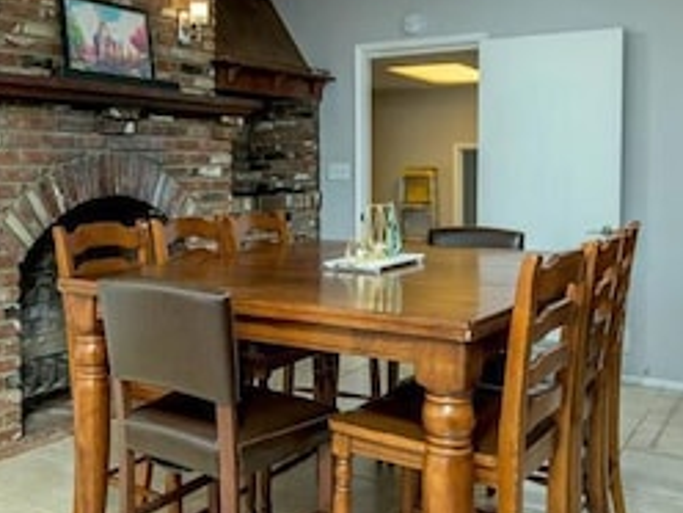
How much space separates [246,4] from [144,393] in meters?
3.68

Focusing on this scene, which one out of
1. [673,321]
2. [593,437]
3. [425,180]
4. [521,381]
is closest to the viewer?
[521,381]

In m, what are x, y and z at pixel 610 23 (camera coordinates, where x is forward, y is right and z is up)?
(5.03, 1.44, 1.30)

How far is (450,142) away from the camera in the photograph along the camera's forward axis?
9.27 meters

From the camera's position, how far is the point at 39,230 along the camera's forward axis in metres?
3.53

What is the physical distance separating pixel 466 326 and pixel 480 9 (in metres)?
3.86

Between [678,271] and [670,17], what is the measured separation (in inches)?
52.8

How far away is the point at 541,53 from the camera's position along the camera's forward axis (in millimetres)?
5104

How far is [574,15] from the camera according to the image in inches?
201

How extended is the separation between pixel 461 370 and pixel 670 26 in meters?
3.65

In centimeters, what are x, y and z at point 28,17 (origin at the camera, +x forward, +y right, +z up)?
(348, -135, 103)

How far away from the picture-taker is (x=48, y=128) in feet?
11.6

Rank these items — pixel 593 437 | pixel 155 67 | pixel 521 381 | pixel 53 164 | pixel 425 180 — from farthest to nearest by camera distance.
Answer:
pixel 425 180 → pixel 155 67 → pixel 53 164 → pixel 593 437 → pixel 521 381

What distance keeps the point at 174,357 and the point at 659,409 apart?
11.1 ft

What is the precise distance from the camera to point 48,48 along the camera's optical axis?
3593 millimetres

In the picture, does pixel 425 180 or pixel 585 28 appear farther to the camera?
pixel 425 180

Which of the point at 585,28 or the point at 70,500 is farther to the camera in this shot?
the point at 585,28

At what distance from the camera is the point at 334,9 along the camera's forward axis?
5785 millimetres

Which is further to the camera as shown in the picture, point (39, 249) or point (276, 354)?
point (39, 249)

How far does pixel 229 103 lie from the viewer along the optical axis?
4.57 meters

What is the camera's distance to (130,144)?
4064 mm

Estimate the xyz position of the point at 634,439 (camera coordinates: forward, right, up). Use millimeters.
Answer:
(4228, 1221, -767)

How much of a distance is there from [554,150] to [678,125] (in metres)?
0.61
